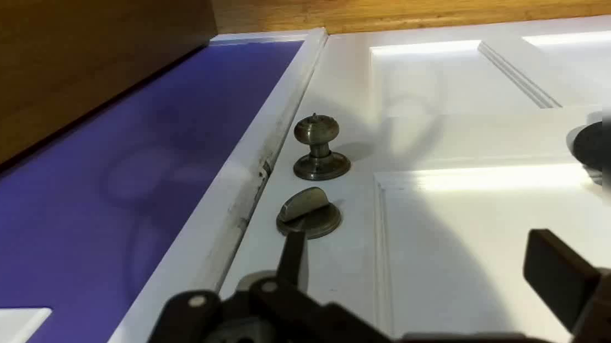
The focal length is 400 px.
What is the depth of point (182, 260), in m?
0.336
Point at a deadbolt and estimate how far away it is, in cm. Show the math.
Pixel: (309, 215)
Opposite edges: (284, 234), (328, 201)
Size in pixels = √((328 − 284)² + (234 − 201)²) = 55 px
True size ≈ 5.6 cm
Distance from the camera = focal length × true size / size in pixels = 400 × 5.6 / 55 = 40.7 cm
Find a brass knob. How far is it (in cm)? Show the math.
Pixel: (323, 164)
Opposite edges: (322, 115), (322, 180)
Size in pixels = 180 − 115 = 65 px
True size ≈ 7.6 cm
Distance from the camera = focal length × true size / size in pixels = 400 × 7.6 / 65 = 46.8 cm
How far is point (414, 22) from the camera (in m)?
1.285
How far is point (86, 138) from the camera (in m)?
0.657
